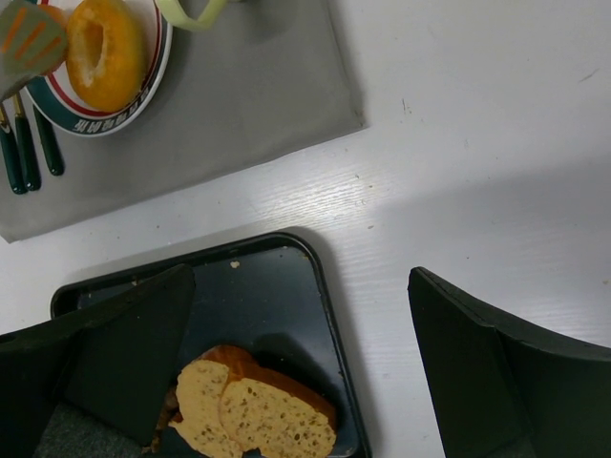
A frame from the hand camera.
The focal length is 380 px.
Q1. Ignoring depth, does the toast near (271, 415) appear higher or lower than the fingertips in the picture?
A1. lower

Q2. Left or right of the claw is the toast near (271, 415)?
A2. left

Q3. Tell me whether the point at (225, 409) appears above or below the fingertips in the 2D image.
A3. below

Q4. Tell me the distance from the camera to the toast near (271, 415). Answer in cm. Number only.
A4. 33.0

